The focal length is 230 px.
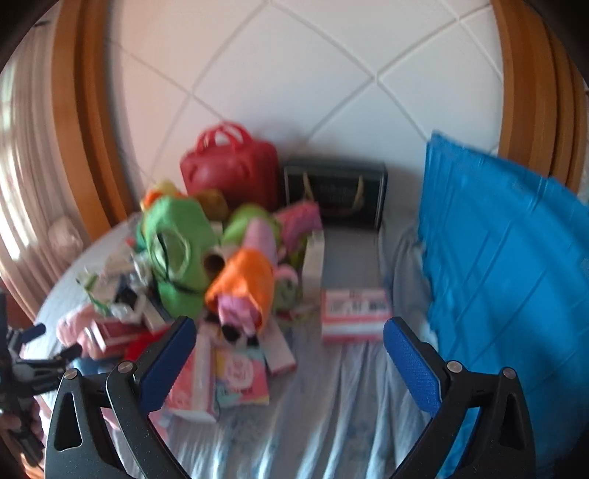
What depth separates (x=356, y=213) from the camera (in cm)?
62.0

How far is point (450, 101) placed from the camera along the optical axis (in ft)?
1.541

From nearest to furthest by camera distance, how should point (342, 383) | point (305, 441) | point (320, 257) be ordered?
point (305, 441) < point (342, 383) < point (320, 257)

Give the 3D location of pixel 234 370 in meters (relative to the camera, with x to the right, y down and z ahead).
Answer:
(-0.080, 0.173, 0.296)

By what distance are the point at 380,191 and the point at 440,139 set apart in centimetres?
23.0

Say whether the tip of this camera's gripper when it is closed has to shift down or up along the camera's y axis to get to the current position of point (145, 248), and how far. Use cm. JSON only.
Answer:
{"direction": "up", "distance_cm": 4.7}

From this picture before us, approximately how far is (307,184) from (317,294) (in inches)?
12.10

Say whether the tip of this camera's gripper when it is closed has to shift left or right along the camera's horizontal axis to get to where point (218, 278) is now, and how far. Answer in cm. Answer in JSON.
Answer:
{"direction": "left", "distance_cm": 11.1}

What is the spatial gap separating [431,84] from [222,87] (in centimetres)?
68.4

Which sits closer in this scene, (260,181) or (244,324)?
(244,324)

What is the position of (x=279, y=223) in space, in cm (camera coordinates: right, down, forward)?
(-2.2, -7.0, 52.2)

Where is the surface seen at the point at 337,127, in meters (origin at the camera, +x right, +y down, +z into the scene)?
(0.151, -0.395, 0.621)

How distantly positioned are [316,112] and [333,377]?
69.6 centimetres

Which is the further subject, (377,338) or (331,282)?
(331,282)

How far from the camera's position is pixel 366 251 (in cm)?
57.9

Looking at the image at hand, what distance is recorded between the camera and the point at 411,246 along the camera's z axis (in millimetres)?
563

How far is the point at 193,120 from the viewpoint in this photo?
651mm

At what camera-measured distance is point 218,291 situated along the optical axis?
0.320 m

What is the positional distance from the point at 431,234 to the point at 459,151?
20.3 cm

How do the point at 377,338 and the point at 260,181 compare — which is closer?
the point at 377,338

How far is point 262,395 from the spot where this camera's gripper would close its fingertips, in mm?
224

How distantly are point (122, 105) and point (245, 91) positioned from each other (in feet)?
1.874

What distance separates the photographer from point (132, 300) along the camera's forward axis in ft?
1.009

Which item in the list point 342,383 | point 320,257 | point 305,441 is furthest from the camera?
point 320,257

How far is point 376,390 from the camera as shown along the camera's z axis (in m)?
0.293

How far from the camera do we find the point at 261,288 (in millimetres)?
324

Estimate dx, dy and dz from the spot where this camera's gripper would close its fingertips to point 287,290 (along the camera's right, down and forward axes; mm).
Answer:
(-4, 30, 279)
